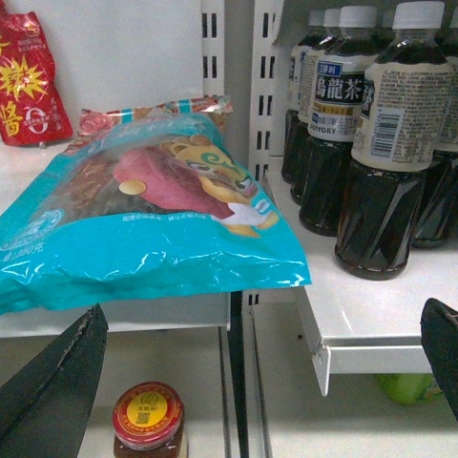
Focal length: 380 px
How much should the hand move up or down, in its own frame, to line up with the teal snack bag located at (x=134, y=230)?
4.3 cm down.

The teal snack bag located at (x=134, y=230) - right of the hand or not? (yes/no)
No.

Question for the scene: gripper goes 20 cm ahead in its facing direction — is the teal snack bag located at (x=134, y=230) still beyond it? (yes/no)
No.

